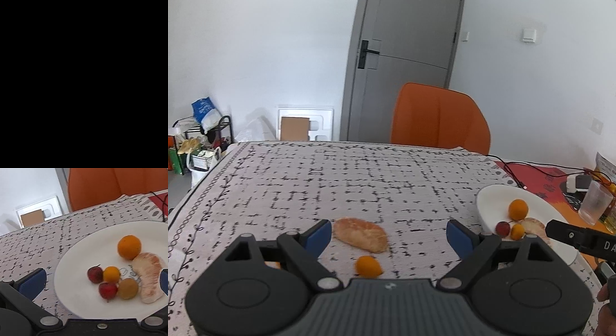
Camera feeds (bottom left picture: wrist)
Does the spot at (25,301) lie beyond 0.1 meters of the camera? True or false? False
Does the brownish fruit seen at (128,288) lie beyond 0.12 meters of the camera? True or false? True
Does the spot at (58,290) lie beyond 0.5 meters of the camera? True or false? False
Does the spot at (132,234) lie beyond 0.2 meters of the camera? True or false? True
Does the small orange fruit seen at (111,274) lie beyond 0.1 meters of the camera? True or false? True
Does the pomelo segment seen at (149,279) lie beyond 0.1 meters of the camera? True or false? True
